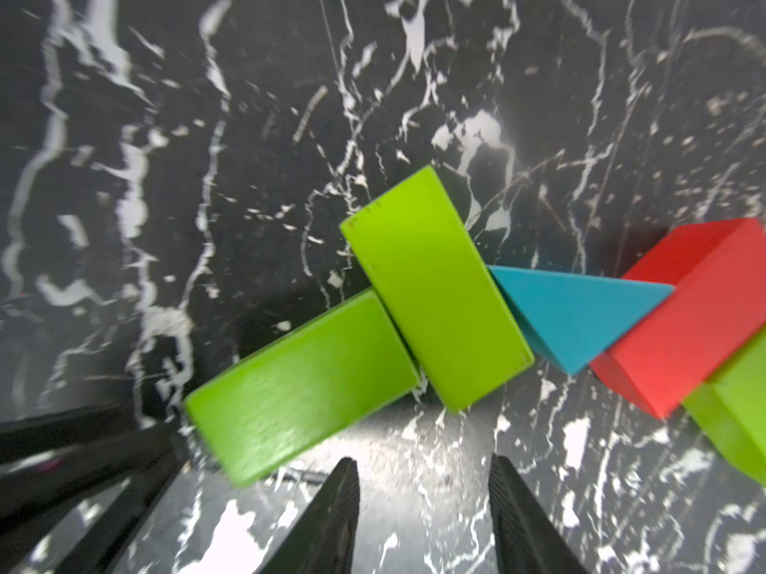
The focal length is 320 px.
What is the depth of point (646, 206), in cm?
12.6
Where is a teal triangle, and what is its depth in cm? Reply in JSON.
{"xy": [572, 318], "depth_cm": 9.6}
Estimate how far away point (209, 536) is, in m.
0.125
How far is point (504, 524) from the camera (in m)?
0.080
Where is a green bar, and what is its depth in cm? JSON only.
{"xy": [304, 382], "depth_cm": 9.2}
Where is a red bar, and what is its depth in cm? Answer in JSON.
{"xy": [697, 318], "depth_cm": 10.0}
